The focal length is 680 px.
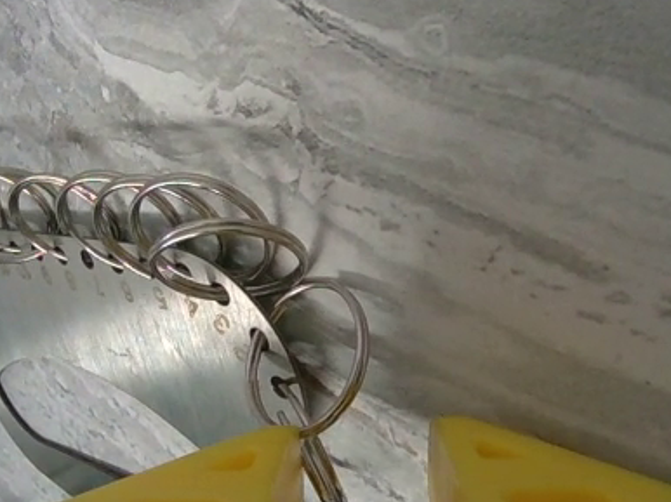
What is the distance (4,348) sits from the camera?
0.609 feet

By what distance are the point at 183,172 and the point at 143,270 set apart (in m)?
0.023

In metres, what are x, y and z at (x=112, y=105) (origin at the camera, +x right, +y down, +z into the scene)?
(-0.039, -0.026, 0.119)

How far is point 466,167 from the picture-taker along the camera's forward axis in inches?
3.15

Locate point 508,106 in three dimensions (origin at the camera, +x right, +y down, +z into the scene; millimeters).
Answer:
(19, -16, 74)

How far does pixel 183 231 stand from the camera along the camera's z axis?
112 mm

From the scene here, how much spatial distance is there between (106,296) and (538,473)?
94 mm

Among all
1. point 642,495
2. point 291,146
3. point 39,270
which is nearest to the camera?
point 642,495

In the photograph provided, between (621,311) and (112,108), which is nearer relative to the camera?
(621,311)

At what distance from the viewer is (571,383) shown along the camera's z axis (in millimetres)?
82

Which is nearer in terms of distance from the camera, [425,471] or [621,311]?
[621,311]

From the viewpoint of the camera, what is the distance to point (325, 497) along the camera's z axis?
4.67 inches

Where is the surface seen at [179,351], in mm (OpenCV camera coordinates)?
(-29, 19, 130)

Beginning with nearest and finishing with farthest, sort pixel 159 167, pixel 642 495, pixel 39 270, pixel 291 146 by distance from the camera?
pixel 642 495
pixel 291 146
pixel 159 167
pixel 39 270

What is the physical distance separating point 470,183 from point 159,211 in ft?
0.203

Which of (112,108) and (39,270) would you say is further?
(39,270)

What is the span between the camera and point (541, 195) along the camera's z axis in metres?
0.075

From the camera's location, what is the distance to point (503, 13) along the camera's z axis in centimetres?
7.0

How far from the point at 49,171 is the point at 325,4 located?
0.083 meters

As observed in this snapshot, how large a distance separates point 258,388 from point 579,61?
0.076 m

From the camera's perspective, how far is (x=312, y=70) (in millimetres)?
89

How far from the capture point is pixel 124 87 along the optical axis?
115 mm

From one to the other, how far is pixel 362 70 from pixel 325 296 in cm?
3.5
